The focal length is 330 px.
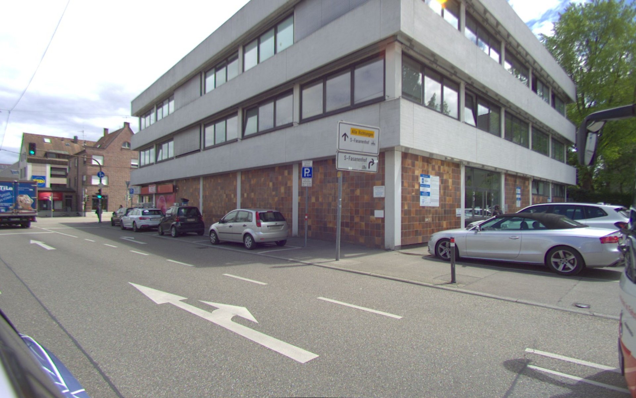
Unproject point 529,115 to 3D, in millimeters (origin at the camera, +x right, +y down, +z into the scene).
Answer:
(14419, -5313, 22054)

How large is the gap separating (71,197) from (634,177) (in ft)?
231

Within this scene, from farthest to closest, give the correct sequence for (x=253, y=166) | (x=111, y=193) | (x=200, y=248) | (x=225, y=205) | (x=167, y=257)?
(x=111, y=193), (x=225, y=205), (x=253, y=166), (x=200, y=248), (x=167, y=257)

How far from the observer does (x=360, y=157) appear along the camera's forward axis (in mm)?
9574

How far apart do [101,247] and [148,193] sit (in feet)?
62.5

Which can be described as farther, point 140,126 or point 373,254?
point 140,126

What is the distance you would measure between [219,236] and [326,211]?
174 inches

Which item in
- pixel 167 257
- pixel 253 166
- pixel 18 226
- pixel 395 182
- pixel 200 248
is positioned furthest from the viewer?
pixel 18 226

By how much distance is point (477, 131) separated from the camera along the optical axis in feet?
48.2

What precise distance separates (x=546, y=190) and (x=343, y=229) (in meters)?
19.9

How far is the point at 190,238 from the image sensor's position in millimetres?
16944

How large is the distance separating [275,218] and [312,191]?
2.44 metres

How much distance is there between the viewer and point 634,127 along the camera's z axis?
30.2 meters

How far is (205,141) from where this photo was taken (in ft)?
76.0

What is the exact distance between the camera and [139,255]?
10.7 metres

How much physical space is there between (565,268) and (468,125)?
815 centimetres

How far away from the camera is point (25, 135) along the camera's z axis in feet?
215

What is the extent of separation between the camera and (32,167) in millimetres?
61326

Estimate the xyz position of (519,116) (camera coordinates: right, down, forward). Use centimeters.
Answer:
(1287, -492, 2064)

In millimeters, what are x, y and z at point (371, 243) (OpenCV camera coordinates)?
(2142, 1615, 12041)

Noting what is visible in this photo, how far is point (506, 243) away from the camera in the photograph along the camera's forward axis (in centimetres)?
823

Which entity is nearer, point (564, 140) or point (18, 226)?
point (18, 226)

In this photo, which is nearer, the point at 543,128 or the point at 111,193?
the point at 543,128
